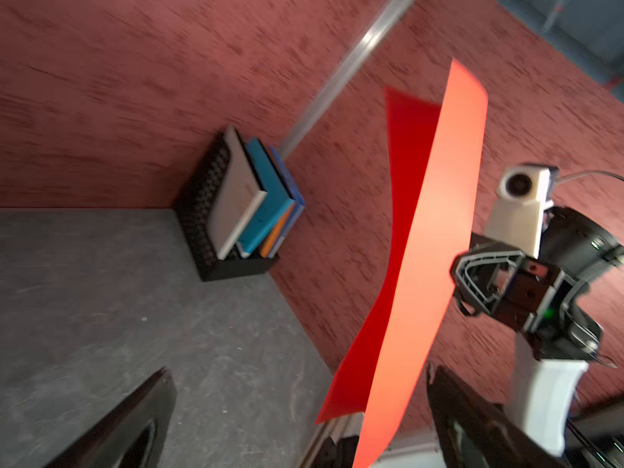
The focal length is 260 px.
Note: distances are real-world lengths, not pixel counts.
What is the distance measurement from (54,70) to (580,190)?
102.1 cm

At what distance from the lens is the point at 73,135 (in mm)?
467

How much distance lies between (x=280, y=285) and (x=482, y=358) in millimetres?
645

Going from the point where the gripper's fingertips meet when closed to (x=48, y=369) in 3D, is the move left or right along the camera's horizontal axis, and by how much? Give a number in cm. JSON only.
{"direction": "left", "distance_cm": 40.5}

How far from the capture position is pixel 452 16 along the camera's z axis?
689mm

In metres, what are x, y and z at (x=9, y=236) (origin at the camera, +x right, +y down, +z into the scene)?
(-0.546, 0.003, 0.450)

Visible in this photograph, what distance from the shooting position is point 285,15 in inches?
21.53

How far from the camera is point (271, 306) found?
844mm

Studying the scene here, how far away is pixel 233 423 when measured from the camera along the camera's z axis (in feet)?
1.791

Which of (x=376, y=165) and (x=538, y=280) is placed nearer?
(x=538, y=280)

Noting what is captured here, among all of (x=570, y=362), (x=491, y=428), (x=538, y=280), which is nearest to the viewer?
(x=491, y=428)

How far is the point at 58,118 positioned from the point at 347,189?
68.8 cm

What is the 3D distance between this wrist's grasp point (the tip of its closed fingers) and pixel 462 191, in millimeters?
195

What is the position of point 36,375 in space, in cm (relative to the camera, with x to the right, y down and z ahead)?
(-41.4, 19.9, 37.7)

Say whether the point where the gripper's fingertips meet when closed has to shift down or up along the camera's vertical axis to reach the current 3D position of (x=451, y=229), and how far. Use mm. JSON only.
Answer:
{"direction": "up", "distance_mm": 53}

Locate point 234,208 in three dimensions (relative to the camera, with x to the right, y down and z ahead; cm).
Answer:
(-18.7, -5.7, 62.7)

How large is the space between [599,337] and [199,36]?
716mm

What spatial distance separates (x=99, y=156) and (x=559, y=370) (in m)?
0.830

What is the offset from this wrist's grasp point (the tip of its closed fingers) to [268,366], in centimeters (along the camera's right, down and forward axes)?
(-11.4, 28.0, 60.3)

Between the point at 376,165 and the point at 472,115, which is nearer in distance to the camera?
the point at 472,115

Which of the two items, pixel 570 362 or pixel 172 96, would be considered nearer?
pixel 570 362

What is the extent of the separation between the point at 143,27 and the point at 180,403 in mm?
620

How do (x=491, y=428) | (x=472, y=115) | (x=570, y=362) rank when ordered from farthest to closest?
(x=570, y=362) → (x=472, y=115) → (x=491, y=428)

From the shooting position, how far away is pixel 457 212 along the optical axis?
0.221 m

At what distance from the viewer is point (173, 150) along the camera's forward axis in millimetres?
638

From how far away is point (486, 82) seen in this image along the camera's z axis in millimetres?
669

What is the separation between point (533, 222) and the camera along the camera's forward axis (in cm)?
26.4
